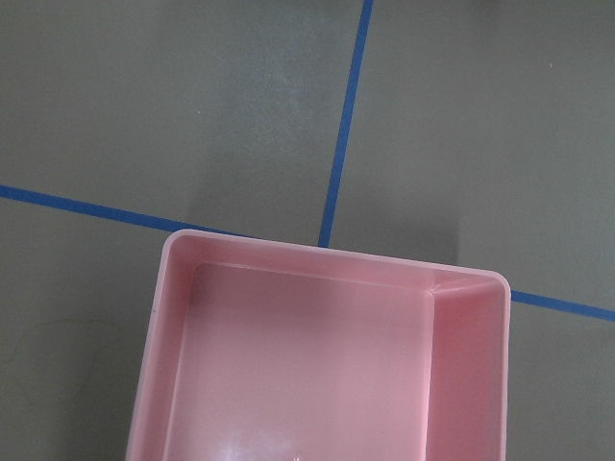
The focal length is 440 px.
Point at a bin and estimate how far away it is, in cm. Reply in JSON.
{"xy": [471, 366], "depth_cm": 34.9}
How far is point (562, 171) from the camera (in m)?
0.463
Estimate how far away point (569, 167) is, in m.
0.465
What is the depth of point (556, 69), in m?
0.483
